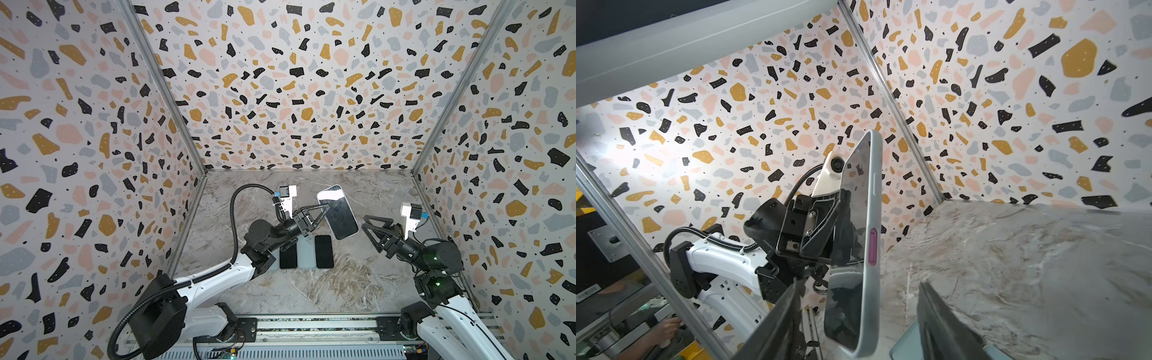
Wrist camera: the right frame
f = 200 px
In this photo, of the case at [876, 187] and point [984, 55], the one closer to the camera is the case at [876, 187].
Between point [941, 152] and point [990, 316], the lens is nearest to point [990, 316].
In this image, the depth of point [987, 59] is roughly 550mm.
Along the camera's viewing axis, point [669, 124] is 689mm out.
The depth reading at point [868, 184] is 145mm.
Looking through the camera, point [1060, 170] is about 533mm away.
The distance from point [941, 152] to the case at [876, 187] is 793mm.
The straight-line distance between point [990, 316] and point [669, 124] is 1050mm.
